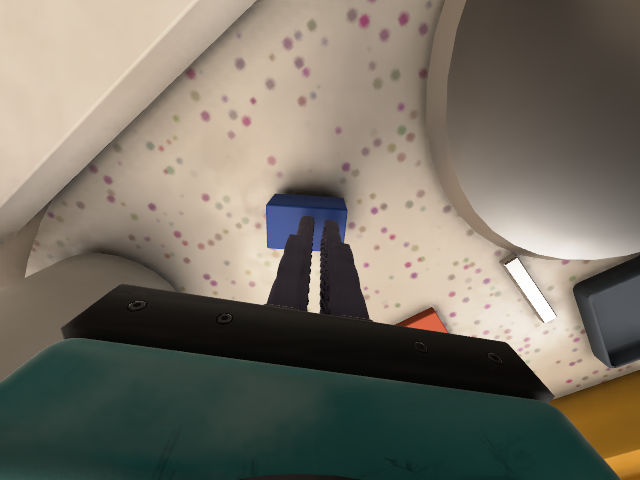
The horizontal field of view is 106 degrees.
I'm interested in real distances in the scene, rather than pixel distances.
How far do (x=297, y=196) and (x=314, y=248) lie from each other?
0.192ft

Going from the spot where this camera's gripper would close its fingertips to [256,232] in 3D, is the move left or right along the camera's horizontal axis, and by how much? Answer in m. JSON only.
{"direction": "left", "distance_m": 0.071}

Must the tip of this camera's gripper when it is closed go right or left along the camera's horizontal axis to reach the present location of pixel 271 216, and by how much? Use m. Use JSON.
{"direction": "left", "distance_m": 0.043}

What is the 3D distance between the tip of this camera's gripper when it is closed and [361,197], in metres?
0.080

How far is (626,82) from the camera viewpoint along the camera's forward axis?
7.64 inches

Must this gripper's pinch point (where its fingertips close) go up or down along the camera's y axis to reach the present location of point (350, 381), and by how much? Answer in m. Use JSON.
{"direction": "down", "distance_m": 0.041}

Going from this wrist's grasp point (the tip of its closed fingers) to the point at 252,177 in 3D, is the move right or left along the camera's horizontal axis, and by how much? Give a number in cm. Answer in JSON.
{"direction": "left", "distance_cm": 6.8}

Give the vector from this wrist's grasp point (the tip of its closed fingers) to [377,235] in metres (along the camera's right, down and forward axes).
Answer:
(0.068, 0.002, 0.071)

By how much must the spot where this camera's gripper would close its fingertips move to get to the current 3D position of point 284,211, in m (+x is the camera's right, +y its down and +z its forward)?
(-0.030, -0.018, 0.013)

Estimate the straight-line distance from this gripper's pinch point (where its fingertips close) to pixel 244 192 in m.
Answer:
0.104

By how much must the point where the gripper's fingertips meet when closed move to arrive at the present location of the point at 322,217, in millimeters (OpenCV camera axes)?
(4, -13, 15)

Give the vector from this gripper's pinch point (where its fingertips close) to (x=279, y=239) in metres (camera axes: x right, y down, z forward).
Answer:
(-0.037, 0.007, 0.024)

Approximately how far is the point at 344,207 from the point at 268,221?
72 mm

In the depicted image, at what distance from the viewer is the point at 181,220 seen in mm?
273

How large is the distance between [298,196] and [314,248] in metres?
0.058

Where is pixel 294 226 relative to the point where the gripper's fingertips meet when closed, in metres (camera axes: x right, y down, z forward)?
(-0.022, -0.005, 0.019)

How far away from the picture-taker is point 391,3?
19.7 cm

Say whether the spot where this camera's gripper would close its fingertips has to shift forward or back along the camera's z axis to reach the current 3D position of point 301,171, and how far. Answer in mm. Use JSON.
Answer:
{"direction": "forward", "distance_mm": 43}

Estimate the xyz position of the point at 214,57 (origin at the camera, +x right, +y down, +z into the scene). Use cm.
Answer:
(-9.2, -16.0, 21.2)

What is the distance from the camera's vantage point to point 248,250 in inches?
11.33
